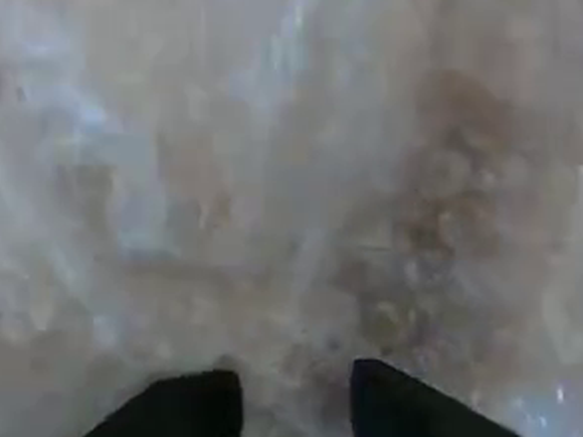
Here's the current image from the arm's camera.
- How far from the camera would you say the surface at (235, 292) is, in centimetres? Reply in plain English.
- From where the picture was taken, the surface at (235, 292) is about 10.1 centimetres away.
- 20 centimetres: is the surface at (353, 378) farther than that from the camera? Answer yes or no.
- No
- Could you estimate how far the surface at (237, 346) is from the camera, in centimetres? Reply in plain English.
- The range from the camera to the surface at (237, 346) is 10.0 centimetres.
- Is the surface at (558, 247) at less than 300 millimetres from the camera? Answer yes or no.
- Yes
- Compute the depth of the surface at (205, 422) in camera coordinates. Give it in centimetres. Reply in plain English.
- The distance from the camera to the surface at (205, 422) is 9.2 centimetres.
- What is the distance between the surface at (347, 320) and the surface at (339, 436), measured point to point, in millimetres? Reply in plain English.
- The distance separating the surface at (347, 320) and the surface at (339, 436) is roughly 19 millimetres.
